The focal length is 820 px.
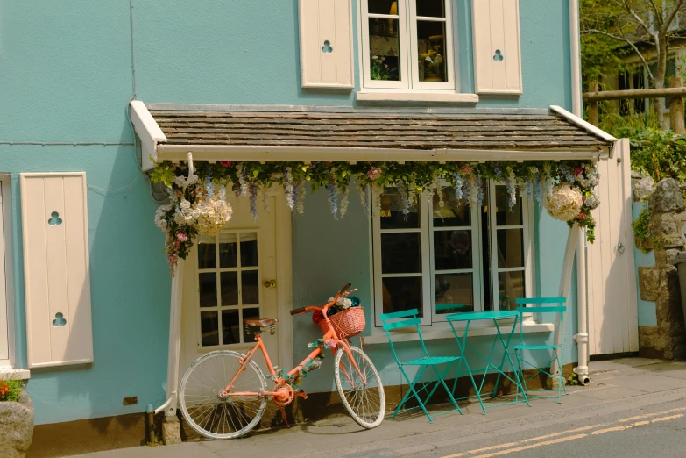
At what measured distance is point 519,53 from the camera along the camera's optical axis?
9367 mm

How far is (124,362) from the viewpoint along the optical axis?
7637 millimetres

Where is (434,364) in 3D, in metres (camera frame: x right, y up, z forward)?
(0.98, -1.44, 8.71)

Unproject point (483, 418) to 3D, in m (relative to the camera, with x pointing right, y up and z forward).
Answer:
(1.41, -1.91, 8.24)

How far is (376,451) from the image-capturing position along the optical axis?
23.6 feet

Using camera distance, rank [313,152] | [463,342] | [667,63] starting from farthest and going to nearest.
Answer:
[667,63], [463,342], [313,152]

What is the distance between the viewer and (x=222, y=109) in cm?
811

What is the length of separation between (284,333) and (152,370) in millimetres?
1462

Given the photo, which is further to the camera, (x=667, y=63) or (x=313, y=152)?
(x=667, y=63)

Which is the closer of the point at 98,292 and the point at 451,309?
the point at 98,292

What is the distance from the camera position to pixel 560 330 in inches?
371

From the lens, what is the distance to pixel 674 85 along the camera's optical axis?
1238 centimetres

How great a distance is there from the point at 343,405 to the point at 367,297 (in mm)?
1164

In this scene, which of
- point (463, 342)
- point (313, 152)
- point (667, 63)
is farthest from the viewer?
point (667, 63)

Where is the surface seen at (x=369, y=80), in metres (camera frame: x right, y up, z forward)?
(0.29, 1.62, 8.95)

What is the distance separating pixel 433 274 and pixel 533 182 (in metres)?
1.49

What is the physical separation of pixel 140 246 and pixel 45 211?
910mm

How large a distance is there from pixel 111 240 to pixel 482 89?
4.36m

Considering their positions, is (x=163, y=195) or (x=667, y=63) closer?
(x=163, y=195)

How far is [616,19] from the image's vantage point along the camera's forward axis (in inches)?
769

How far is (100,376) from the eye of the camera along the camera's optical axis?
7531mm

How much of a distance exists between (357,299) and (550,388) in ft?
9.07

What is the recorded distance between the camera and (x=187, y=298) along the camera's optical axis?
822 cm
